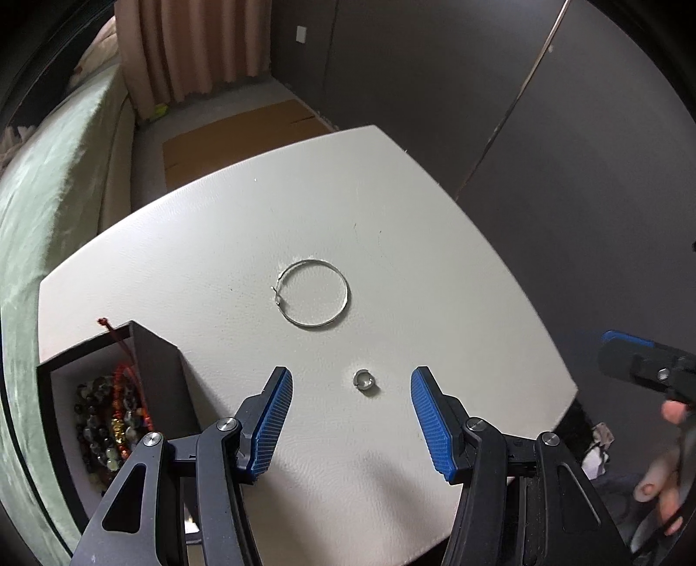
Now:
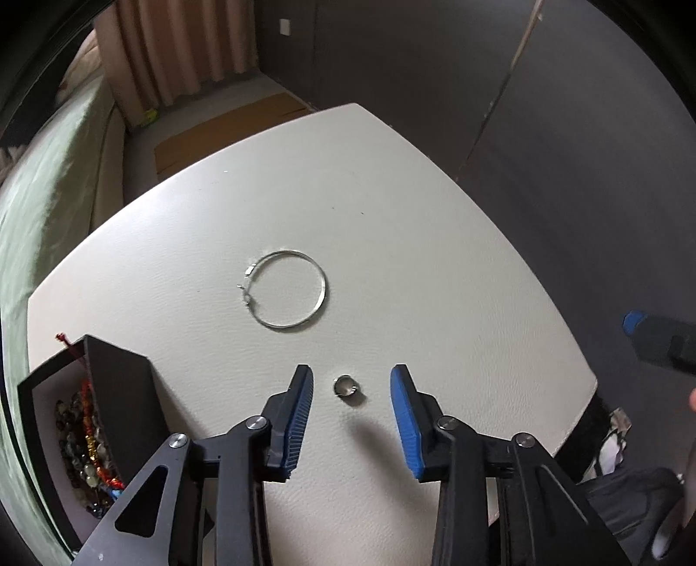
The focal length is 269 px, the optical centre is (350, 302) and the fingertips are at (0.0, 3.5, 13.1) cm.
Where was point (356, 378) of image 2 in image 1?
[373, 373]
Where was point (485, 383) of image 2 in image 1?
[482, 383]
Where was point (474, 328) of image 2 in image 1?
[475, 337]
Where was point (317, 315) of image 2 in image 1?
[340, 317]
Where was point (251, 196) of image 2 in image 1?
[279, 207]
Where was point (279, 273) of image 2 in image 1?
[307, 279]
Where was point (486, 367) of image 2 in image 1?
[484, 370]
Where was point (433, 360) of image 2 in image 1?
[439, 361]
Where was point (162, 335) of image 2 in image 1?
[191, 328]
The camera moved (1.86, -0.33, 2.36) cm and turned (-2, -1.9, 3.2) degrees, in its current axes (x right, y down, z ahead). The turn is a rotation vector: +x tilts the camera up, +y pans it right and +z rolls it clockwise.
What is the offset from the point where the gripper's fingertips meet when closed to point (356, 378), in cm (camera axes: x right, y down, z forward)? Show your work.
Same point in image 1: (373, 373)
Lens distortion: small
With the camera's turn undone = (373, 373) rotated by (2, 1.9, -3.2) degrees = (385, 362)
Parallax in x = 385 − 356 = 29 px
Pixels from centre = 385 − 350 = 35 px
Depth = (focal length × move right − pixels from centre × move ahead) ÷ parallax = (269 × 1.86 − 35 × 2.36) ÷ 29 = (500.34 − 82.6) ÷ 29 = 417.74 ÷ 29 = 14.4 cm
Right of the camera ≈ 0.4 cm
Down from the camera ≈ 4.2 cm
From the fingertips = (right, down, depth) − fingertips = (0.4, 4.2, 14.4) − (0.0, 3.5, 13.1) = (0.4, 0.7, 1.3) cm
Between the fingers? maybe
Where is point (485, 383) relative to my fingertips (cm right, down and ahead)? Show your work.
Same point in image 1: (482, 383)
Lens distortion: significant, but it mostly cancels in the depth
With the camera's turn undone = (482, 383) rotated by (2, 1.9, -3.2) degrees = (496, 366)
Parallax in y = 366 − 383 = -17 px
Pixels from centre = 366 − 302 = 64 px
Depth = (focal length × move down − pixels from centre × move ahead) ÷ parallax = (269 × (-0.33) − 64 × 2.36) ÷ (-17) = (-88.77 − 151.04) ÷ (-17) = -239.81 ÷ (-17) = 14.1 cm
Right of the camera ≈ 8.1 cm
Down from the camera ≈ 4.9 cm
From the fingertips = (right, down, depth) − fingertips = (8.1, 4.9, 14.1) − (0.0, 3.5, 13.1) = (8.1, 1.4, 1.0) cm
Between the fingers? no
